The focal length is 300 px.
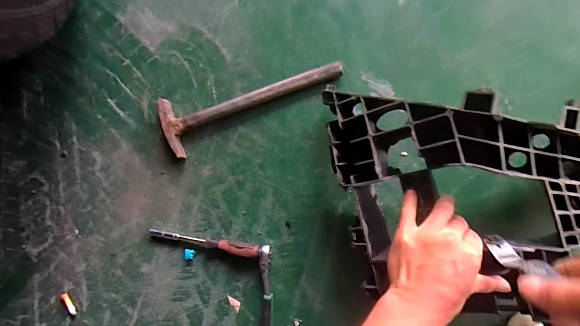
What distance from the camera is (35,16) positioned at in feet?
1.21

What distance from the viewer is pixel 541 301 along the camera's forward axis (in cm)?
23.4

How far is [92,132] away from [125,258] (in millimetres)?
221

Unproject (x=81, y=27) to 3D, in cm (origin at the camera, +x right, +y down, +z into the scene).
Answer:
(-35.2, -22.9, 50.2)

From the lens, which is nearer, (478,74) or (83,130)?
(478,74)

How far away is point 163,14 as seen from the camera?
49.4cm

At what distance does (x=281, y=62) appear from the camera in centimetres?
47.3

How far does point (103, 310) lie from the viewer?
0.51 meters

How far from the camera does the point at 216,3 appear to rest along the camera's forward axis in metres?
0.48

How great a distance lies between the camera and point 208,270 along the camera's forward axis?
489 mm

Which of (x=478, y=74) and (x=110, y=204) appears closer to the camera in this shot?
(x=478, y=74)

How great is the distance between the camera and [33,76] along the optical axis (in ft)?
1.68

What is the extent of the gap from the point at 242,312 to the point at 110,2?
0.56 m

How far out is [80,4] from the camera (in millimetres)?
509

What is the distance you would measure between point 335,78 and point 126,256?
0.45m

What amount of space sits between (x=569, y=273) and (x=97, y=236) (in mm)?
618

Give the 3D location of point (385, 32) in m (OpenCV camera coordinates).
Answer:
(0.145, -0.198, 0.454)

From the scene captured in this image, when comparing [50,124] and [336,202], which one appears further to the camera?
[50,124]

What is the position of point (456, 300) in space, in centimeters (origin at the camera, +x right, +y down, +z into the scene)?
(16.6, 13.7, 29.7)

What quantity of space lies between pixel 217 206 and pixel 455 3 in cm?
48.2

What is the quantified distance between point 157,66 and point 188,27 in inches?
3.25
